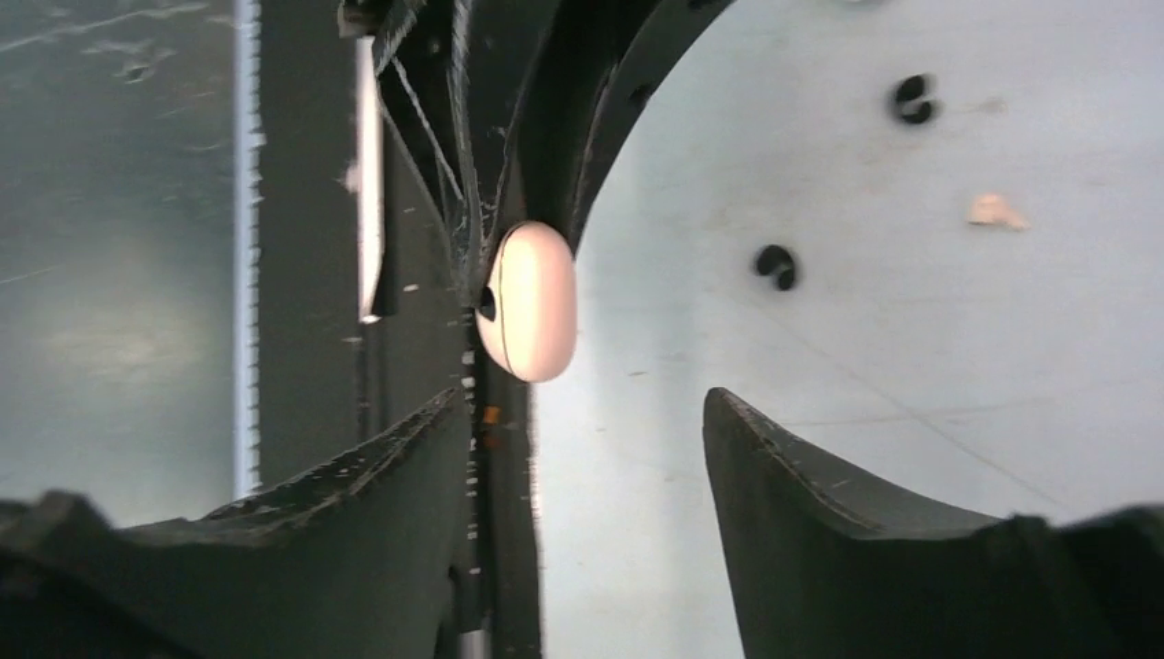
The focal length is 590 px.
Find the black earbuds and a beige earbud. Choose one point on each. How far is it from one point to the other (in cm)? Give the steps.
Black earbuds: at (777, 267), depth ≈ 31.8 cm
Beige earbud: at (995, 212), depth ≈ 32.1 cm
Gap across the image ≈ 12.6 cm
Depth gap = 32.1 − 31.8 = 0.3 cm
Total distance = √(gap across the image² + depth gap²) = √(12.6² + 0.3²) = 12.6 cm
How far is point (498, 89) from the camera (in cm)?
14.5
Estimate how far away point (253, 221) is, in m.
0.330
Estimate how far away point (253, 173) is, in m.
0.332
